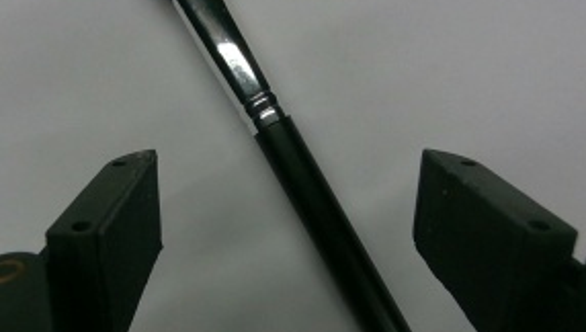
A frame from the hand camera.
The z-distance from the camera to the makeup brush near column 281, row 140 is 12cm.
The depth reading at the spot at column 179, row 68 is 13cm.
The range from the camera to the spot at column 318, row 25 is 13cm.
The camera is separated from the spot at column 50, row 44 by 13cm.
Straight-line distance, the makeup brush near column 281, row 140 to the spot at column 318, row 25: 4cm.
